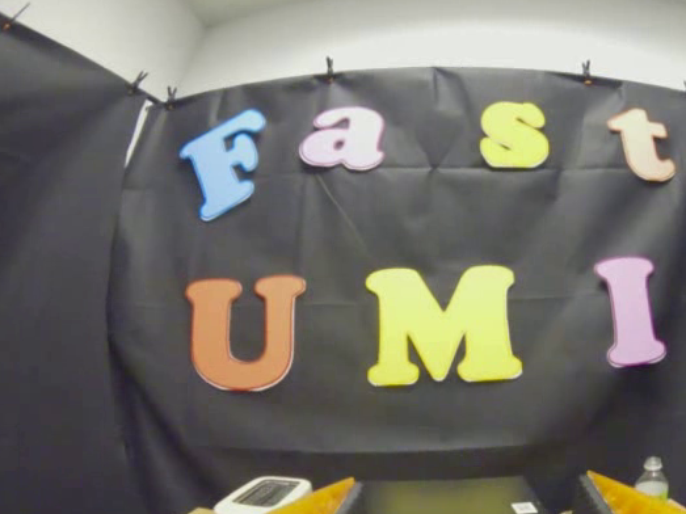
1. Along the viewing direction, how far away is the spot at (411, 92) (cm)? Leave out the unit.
126.5
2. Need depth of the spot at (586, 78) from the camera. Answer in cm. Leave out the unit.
119.0
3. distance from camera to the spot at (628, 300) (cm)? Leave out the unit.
85.6
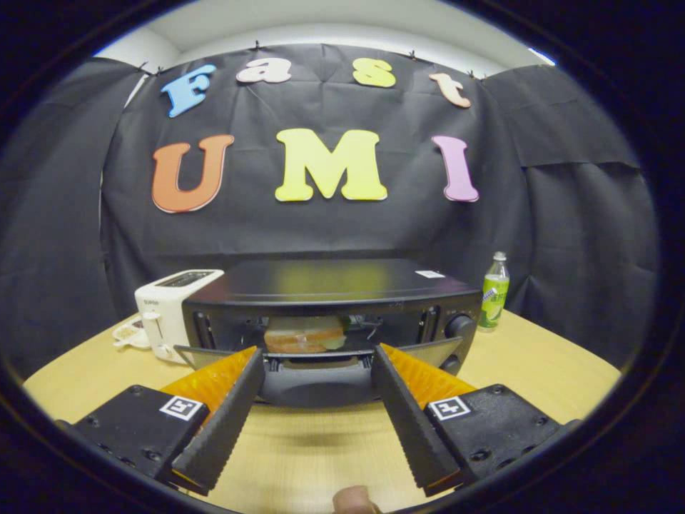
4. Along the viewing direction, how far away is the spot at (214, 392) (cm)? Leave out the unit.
7.9
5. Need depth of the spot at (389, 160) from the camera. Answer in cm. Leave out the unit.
72.9
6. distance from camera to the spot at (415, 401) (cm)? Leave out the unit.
7.8
